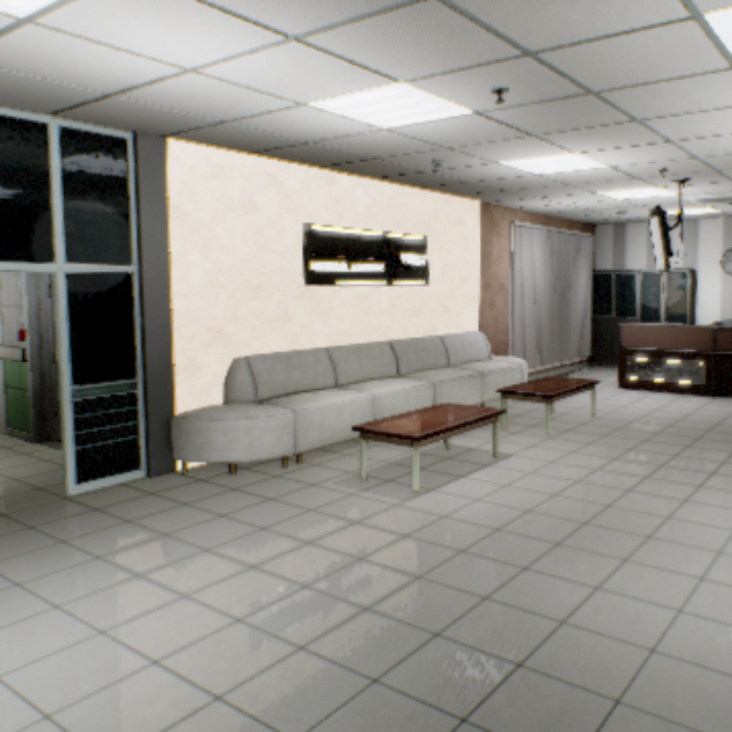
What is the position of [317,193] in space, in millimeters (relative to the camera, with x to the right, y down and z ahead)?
(-547, -2137, 8114)

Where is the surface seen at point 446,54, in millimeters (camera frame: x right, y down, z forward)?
(513, -1934, 3946)

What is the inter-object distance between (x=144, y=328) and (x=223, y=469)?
1.61 metres

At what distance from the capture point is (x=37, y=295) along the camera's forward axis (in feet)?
27.0

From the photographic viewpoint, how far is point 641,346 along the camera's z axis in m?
10.9

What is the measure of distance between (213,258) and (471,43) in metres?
4.07

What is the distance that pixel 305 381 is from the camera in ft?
25.6

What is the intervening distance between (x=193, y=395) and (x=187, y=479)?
89 centimetres

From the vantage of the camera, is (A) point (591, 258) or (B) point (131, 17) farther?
(A) point (591, 258)

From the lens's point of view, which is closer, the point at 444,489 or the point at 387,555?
the point at 387,555

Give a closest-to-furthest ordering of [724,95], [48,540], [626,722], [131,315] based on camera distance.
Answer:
[626,722] < [724,95] < [48,540] < [131,315]

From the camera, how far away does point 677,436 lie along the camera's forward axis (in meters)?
7.70

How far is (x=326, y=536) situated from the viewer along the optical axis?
501 centimetres

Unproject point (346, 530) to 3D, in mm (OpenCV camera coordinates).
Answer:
(-116, 1248, 5109)

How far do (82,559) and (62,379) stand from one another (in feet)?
6.33

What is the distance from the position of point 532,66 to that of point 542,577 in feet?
10.9

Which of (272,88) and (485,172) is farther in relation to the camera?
(485,172)

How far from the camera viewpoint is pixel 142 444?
6.74 meters

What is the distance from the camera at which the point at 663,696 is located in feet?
9.45

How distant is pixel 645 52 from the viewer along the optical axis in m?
3.75

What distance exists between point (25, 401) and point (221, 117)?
472 cm

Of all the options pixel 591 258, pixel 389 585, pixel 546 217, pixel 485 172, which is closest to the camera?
pixel 389 585

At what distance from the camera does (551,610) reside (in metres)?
3.71
